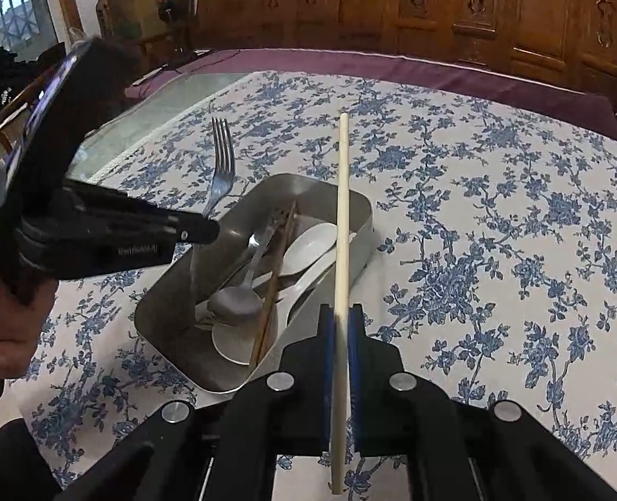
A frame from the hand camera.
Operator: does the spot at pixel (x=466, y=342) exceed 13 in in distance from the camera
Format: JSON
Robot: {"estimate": false}
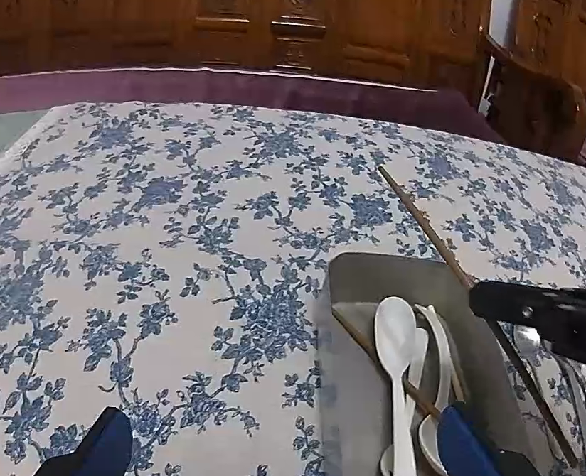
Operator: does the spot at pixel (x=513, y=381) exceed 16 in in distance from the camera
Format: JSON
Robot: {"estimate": false}
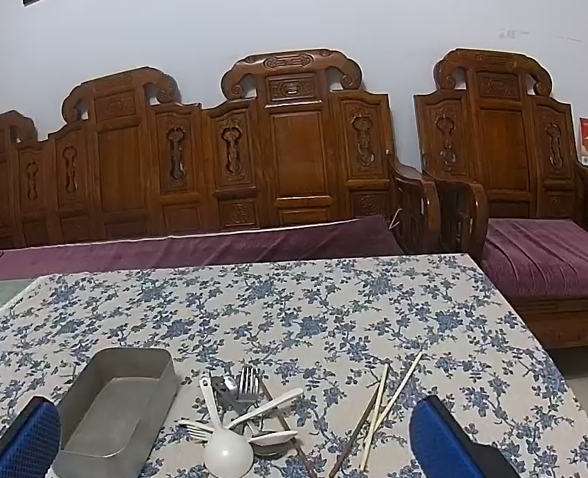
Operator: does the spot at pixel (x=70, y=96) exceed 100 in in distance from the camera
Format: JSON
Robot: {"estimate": false}
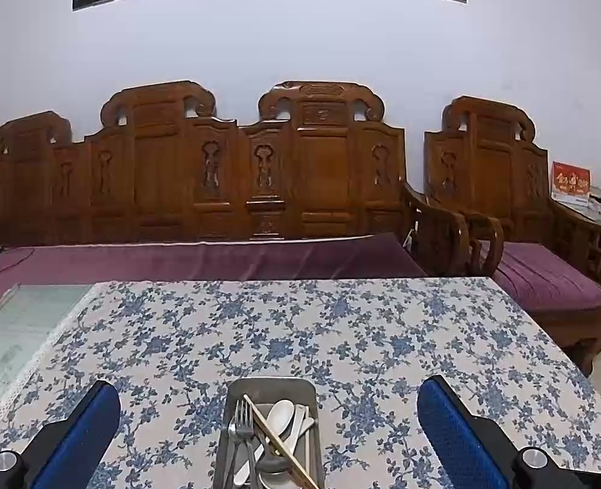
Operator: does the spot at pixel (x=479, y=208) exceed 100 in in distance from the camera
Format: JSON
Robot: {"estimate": false}
